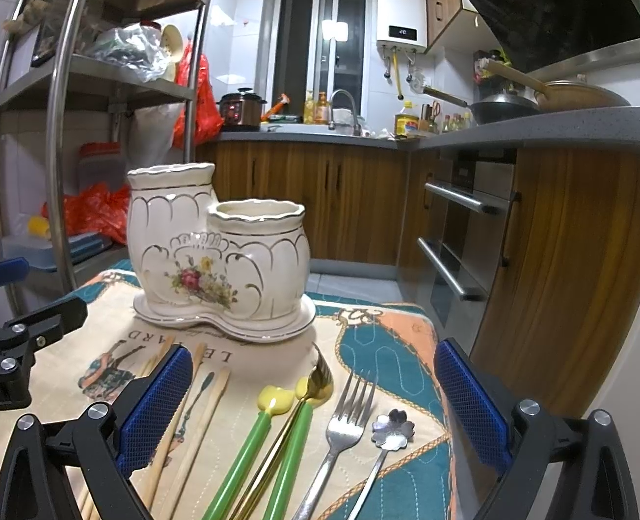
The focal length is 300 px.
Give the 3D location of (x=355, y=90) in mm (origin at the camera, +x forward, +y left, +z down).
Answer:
(1999, -267, -1270)

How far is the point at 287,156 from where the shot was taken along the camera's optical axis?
154.2 centimetres

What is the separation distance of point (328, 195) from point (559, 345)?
4.555 feet

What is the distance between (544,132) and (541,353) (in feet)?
1.138

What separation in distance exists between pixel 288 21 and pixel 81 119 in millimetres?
1914

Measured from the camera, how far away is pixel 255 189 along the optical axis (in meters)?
1.617

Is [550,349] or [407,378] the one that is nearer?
[407,378]

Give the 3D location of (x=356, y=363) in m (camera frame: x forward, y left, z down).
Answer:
(0.245, -0.031, 0.087)

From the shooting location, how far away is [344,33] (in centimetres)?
185.6

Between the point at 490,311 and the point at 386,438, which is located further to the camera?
the point at 490,311

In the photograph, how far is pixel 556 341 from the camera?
0.333 meters

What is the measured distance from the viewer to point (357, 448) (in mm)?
160

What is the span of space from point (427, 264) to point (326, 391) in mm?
985

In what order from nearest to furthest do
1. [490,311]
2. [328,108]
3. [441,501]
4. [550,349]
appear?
[441,501], [550,349], [490,311], [328,108]

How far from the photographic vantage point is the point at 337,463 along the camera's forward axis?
14.8cm

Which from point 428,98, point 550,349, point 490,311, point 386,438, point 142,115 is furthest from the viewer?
point 428,98

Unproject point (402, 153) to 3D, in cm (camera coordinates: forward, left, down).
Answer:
(148.6, -43.4, -56.2)

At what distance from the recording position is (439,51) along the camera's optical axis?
61.82 inches

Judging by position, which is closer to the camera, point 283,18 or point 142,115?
point 142,115

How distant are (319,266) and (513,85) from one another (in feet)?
4.941

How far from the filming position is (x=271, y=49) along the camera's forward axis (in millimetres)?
1931

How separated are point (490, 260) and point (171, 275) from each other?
2.020 feet

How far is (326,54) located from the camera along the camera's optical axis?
1.925 meters
